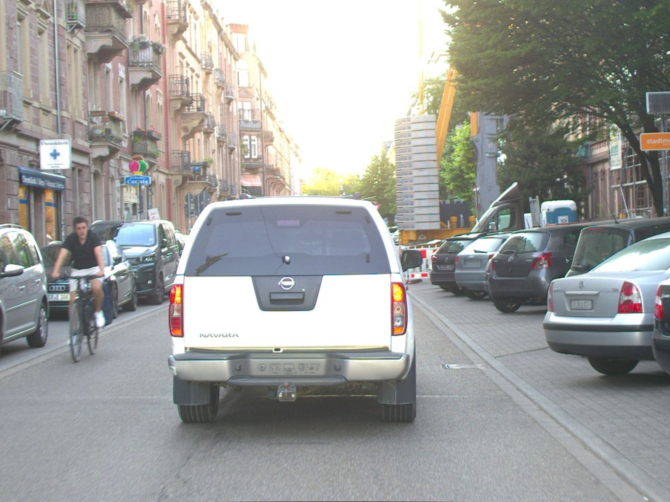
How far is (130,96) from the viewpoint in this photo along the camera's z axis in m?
52.1

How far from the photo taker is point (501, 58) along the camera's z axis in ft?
101

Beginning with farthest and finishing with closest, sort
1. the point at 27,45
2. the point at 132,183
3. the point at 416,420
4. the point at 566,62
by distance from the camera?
the point at 132,183 → the point at 27,45 → the point at 566,62 → the point at 416,420

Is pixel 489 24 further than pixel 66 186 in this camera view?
No

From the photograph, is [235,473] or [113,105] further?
[113,105]

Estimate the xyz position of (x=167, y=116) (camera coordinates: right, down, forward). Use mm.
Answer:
(-7282, -5790, 62203)

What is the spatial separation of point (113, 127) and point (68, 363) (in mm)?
30353

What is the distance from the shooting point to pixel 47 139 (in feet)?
124

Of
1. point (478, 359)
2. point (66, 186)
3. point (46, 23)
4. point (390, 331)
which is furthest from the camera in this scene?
point (66, 186)

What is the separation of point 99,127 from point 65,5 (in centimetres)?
554

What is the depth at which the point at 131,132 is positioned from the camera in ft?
155

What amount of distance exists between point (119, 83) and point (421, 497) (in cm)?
4424

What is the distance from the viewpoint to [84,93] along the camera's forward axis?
43.0 meters

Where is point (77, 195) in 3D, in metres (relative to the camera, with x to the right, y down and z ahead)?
(-7.40, -1.58, 41.26)

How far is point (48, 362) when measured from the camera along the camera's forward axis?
16934 millimetres

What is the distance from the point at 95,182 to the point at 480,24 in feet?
45.2

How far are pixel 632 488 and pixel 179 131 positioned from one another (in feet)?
194

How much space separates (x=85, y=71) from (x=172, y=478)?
117 feet

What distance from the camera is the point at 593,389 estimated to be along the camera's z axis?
44.4ft

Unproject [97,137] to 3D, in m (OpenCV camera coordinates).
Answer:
(-7.40, -3.53, 44.70)

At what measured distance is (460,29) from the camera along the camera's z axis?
3866 centimetres

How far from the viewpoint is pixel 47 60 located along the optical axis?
38356 millimetres

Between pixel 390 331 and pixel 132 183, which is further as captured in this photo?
pixel 132 183
